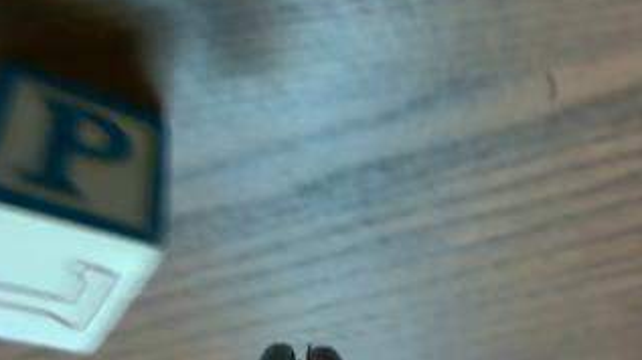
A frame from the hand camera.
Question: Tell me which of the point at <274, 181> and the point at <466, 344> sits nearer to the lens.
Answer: The point at <274, 181> is the nearer one.

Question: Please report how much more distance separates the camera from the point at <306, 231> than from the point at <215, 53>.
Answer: I'd say 35 mm.

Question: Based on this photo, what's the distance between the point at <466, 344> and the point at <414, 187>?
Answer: Straight line: 70 mm.

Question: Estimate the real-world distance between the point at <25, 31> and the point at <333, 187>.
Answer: Roughly 64 mm in a straight line.

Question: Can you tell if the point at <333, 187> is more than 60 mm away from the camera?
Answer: yes

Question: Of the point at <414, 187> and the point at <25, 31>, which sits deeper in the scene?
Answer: My answer is the point at <414, 187>.

